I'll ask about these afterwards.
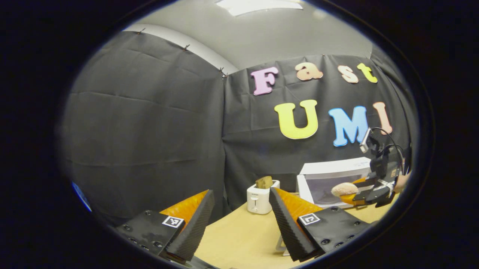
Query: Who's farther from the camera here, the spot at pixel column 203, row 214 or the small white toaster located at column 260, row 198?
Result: small white toaster located at column 260, row 198
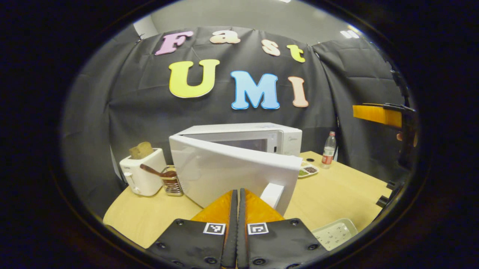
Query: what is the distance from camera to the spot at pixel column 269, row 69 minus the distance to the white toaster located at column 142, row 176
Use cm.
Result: 49.3
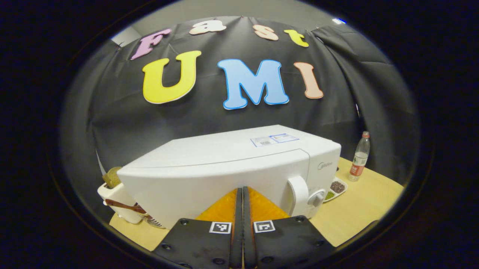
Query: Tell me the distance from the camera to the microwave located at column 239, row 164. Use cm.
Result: 15.6
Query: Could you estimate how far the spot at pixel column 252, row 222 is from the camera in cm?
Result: 6.9
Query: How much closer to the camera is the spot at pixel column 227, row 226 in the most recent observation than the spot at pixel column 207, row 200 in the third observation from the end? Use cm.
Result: 5.2
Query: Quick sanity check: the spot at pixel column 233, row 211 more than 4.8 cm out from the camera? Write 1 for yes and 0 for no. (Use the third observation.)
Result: 1
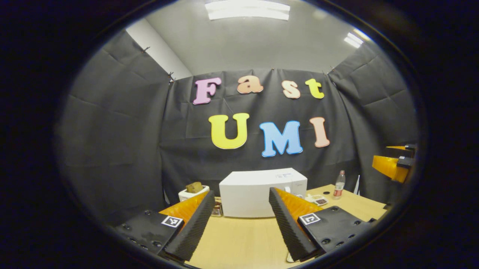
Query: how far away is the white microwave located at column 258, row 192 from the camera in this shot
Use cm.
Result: 52.3
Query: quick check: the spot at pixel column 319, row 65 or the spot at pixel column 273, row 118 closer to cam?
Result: spot at pixel column 273, row 118
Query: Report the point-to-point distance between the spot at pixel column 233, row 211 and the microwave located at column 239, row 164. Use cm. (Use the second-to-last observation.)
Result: 7.6
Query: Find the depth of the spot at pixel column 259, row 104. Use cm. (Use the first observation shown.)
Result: 103.9
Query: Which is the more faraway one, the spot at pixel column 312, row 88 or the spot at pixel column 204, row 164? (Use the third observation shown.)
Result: spot at pixel column 312, row 88
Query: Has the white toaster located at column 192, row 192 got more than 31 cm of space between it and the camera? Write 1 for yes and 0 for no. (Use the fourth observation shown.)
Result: 1
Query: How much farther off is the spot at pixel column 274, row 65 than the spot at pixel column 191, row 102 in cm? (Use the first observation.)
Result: 18.1
